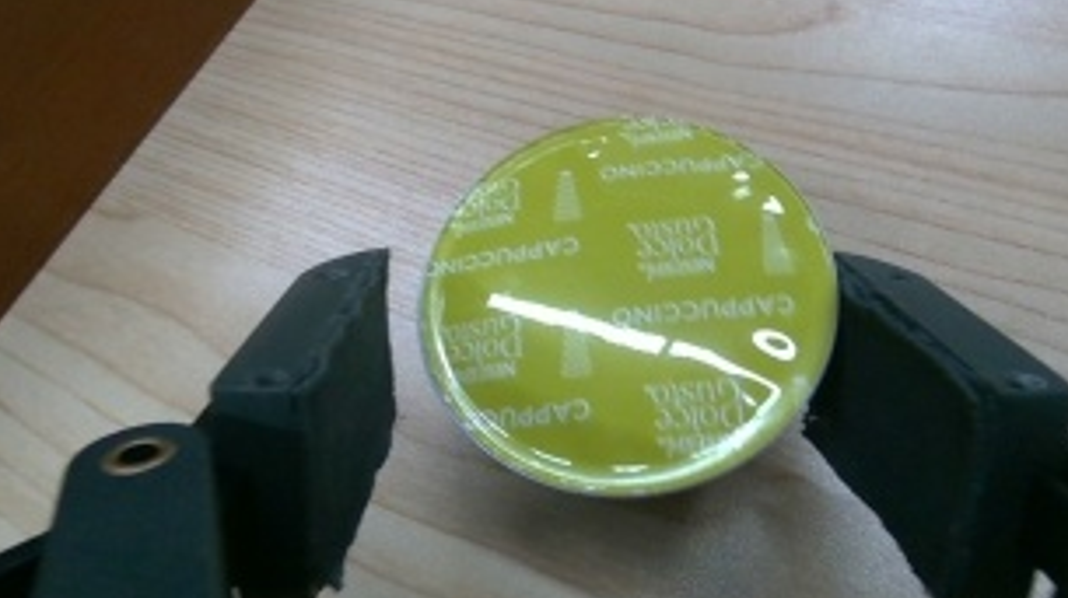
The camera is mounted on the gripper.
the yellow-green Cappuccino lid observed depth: 8 centimetres
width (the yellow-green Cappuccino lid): 4 centimetres
